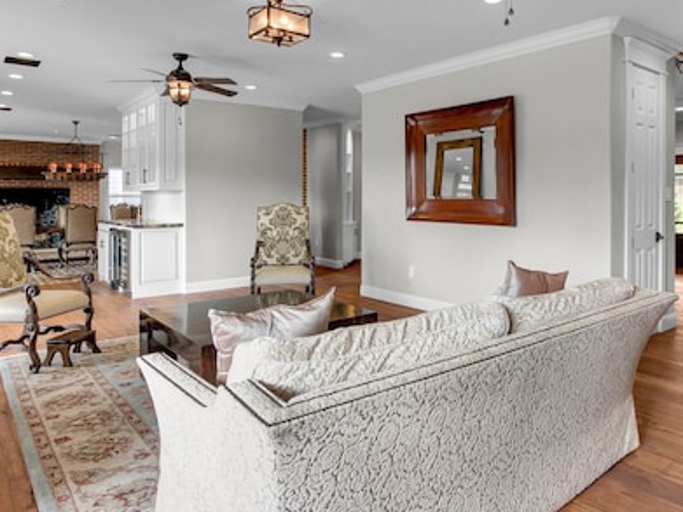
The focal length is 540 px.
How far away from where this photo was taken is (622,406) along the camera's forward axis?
2346mm

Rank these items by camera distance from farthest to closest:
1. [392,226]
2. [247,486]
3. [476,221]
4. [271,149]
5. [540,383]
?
[271,149] > [392,226] > [476,221] > [540,383] > [247,486]

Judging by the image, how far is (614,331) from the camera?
6.43ft

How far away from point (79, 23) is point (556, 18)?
3.61 metres

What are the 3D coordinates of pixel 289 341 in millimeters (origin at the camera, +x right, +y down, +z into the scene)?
(-132, 224, 1503)

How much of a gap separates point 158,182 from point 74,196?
6256 millimetres

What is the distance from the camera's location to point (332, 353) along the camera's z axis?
1.52 metres

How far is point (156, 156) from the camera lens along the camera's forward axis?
7032 mm

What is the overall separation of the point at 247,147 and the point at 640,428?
5.87 m

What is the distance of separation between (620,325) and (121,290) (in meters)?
6.36

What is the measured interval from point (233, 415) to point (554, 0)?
11.2 feet

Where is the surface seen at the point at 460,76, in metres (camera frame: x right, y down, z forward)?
(1.15, -1.73, 5.01)

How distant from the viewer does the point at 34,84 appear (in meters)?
6.69

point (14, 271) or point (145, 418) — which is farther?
point (14, 271)

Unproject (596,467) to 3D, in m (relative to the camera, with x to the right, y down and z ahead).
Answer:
(1.07, 0.88, 2.22)

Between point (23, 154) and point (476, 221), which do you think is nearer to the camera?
point (476, 221)

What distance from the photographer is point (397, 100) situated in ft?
19.0

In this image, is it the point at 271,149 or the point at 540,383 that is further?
the point at 271,149

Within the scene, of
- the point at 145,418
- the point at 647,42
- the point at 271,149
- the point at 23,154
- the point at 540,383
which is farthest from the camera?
the point at 23,154

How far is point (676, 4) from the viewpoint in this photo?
3.40 m

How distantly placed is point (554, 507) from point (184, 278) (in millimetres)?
5756

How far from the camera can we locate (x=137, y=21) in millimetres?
4196

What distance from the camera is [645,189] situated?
427 centimetres
